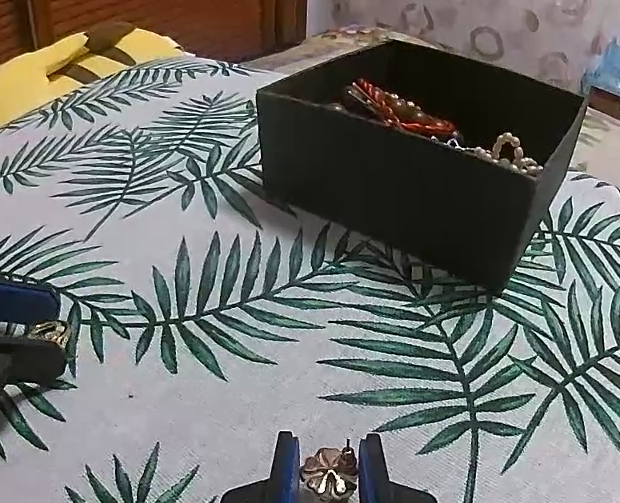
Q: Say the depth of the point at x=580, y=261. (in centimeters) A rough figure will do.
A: 21 cm
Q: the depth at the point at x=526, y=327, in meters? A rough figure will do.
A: 0.18 m
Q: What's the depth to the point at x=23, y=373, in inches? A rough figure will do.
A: 6 in
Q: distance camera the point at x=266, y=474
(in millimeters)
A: 135 mm
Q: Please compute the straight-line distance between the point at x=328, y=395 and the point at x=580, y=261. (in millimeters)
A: 142 mm
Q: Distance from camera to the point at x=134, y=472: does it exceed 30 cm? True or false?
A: false
